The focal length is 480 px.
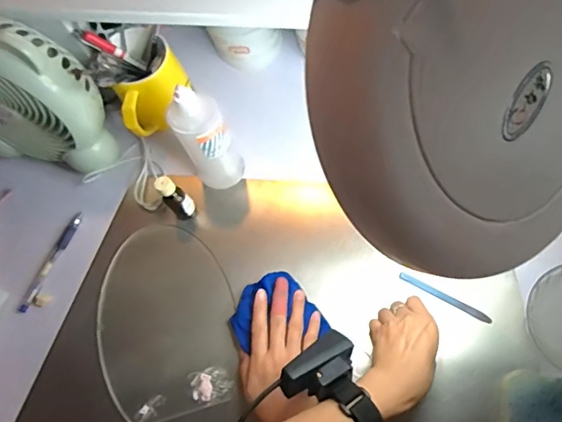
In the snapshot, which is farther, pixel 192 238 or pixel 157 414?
pixel 192 238

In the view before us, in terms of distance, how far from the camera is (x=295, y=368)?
406 millimetres

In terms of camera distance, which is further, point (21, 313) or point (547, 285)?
point (21, 313)

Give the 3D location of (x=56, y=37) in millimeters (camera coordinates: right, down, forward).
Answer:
(-254, -199, 635)

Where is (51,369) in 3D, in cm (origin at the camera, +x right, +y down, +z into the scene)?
(-25.9, 18.6, 59.8)

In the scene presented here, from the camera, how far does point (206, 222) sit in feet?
2.067

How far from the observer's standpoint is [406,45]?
22.0 centimetres

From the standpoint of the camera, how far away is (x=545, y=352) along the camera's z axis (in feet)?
1.516

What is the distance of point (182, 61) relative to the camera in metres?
0.667

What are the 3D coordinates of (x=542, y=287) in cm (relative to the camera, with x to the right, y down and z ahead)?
(28.7, 8.4, 48.5)

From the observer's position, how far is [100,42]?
63.9cm

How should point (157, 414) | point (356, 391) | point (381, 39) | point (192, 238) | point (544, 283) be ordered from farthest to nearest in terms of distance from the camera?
1. point (192, 238)
2. point (157, 414)
3. point (544, 283)
4. point (356, 391)
5. point (381, 39)

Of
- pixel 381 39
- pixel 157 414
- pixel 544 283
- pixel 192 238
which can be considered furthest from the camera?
pixel 192 238

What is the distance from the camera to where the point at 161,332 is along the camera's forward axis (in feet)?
1.898

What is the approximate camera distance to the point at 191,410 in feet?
1.778

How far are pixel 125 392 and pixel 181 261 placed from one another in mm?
158

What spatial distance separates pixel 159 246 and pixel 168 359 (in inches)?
5.52

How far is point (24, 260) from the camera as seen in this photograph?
2.233ft

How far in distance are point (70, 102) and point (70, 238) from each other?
17.0 centimetres

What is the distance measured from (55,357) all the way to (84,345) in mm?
38

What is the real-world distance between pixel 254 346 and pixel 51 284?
0.936 ft

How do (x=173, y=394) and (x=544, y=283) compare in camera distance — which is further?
(x=173, y=394)

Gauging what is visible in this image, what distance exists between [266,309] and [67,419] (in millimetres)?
255
